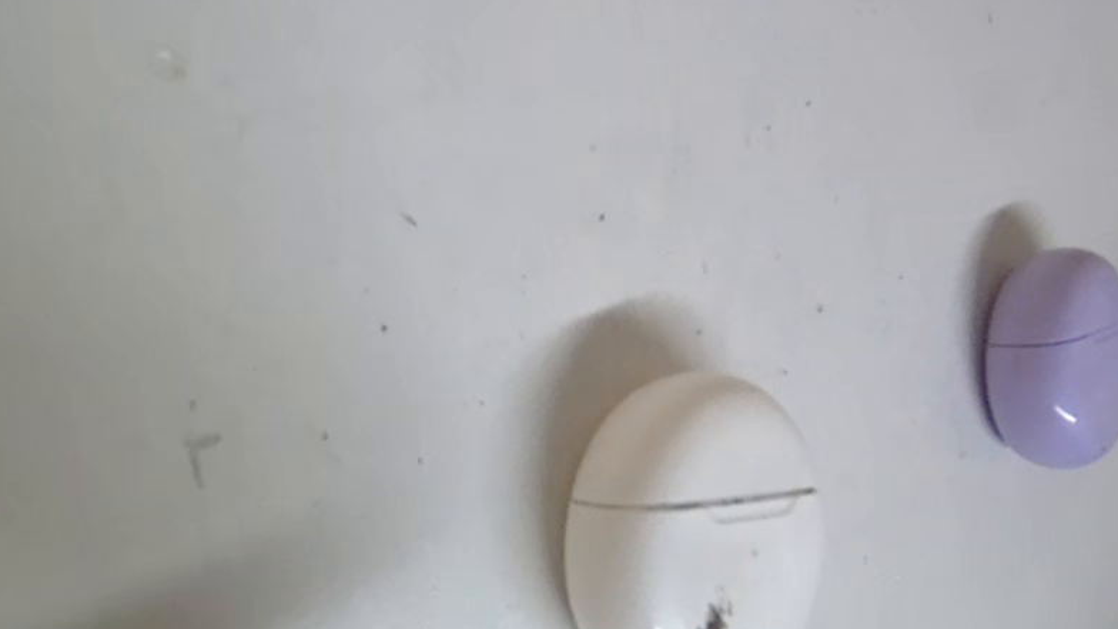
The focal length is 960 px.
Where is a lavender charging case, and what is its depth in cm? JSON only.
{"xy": [1057, 331], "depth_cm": 21.4}
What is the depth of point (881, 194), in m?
0.202
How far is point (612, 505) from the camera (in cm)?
13.7
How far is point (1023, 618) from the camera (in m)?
0.245
